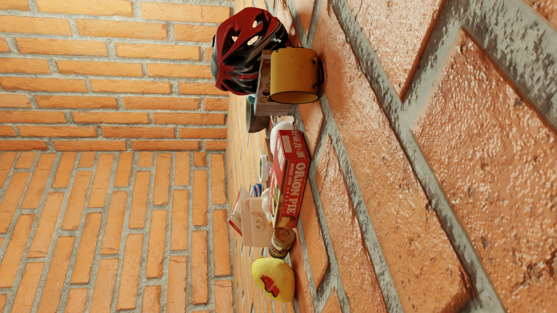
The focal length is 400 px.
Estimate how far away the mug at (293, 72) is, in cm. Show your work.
Endpoints: (297, 47), (297, 104)
True size ≈ 11.5 cm
Size in pixels = 104 - 47 = 57 px
Depth = focal length × true size / size in pixels = 400 × 11.5 / 57 = 80.7 cm
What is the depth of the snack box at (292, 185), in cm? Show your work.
Endpoints: (295, 130), (281, 228)
True size ≈ 24.3 cm
Size in pixels = √((295 - 281)² + (228 - 130)²) = 99 px
Depth = focal length × true size / size in pixels = 400 × 24.3 / 99 = 98.2 cm
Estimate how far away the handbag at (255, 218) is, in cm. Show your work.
Endpoints: (257, 196), (257, 247)
True size ≈ 16.6 cm
Size in pixels = 247 - 196 = 51 px
Depth = focal length × true size / size in pixels = 400 × 16.6 / 51 = 130.2 cm
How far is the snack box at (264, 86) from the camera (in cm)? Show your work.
Endpoints: (271, 50), (270, 115)
True size ≈ 15.7 cm
Size in pixels = √((271 - 270)² + (115 - 50)²) = 65 px
Depth = focal length × true size / size in pixels = 400 × 15.7 / 65 = 96.6 cm
